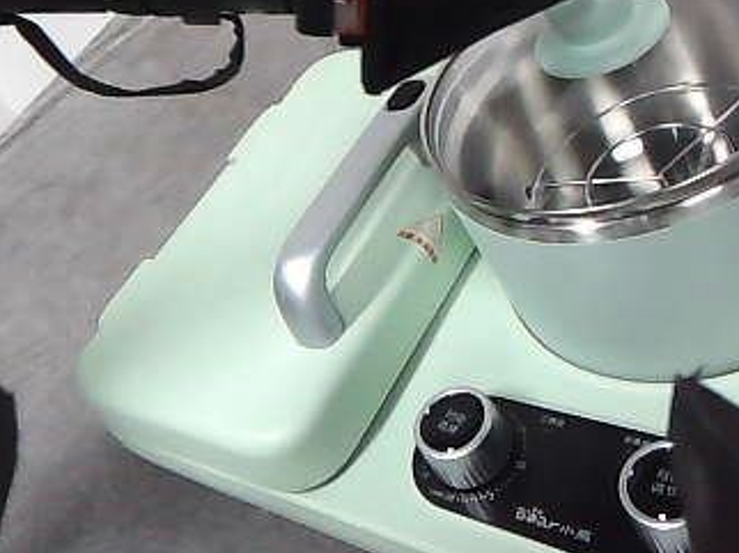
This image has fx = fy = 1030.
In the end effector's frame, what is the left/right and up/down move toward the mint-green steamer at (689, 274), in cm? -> To center the mint-green steamer at (689, 274) on the tool axis, the gripper moves 11.5 centimetres to the right and 8.5 centimetres down.
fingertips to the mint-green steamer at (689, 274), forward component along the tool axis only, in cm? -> 20.4 centimetres or so.
